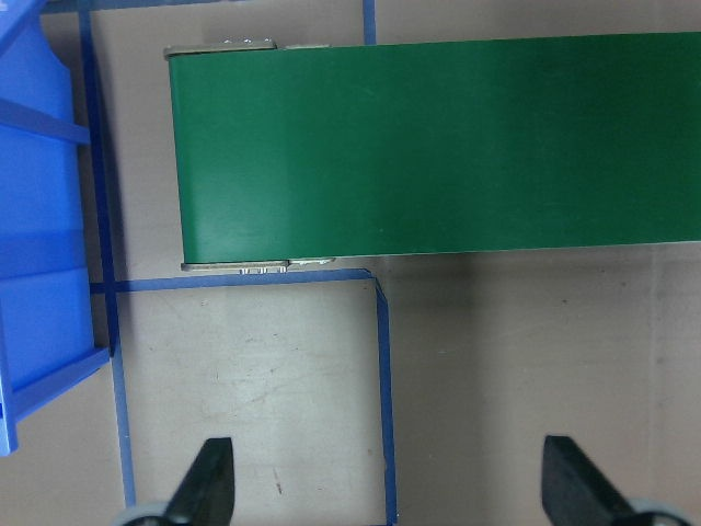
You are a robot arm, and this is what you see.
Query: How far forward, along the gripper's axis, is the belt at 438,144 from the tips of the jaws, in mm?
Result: About 224 mm.
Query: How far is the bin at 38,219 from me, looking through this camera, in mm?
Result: About 376 mm.
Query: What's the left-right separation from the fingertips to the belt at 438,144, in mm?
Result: Right by 48 mm.
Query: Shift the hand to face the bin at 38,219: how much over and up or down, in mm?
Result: Left by 248 mm, up by 66 mm.
